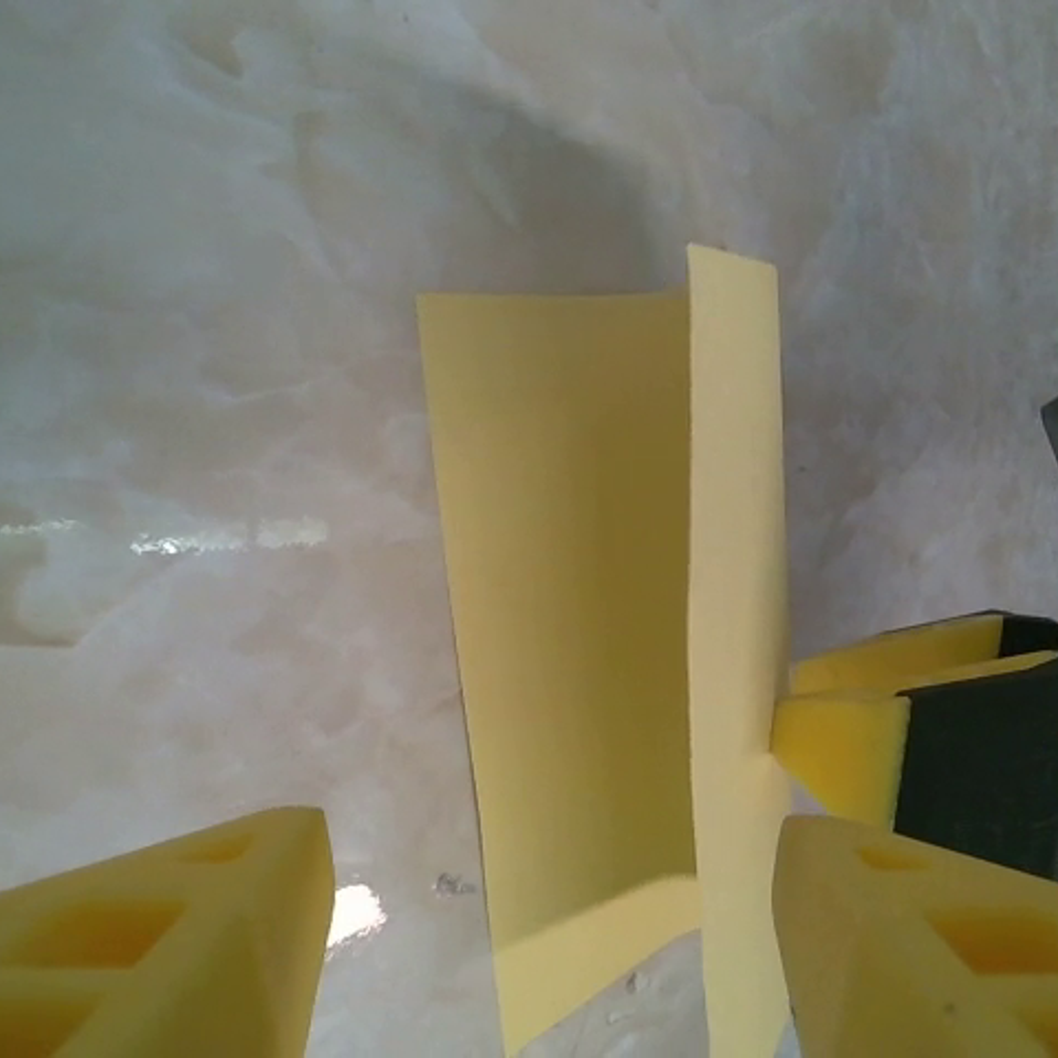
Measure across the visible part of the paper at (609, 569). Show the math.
Physical span ≈ 19.0 cm
Edges: (597, 299), (628, 968)
Span in the image = √((628 - 597)² + (968 - 299)²) = 670 px
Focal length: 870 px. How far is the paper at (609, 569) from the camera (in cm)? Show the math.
Distance from the camera = focal length × physical span / span in the image = 870 × 19.0 / 670 = 24.7 cm
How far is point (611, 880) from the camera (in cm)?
24.3
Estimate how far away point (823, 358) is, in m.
0.308
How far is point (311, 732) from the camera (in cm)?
18.1
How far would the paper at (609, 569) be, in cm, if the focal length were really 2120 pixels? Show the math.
Distance from the camera = focal length × physical span / span in the image = 2120 × 19.0 / 670 = 60.1 cm
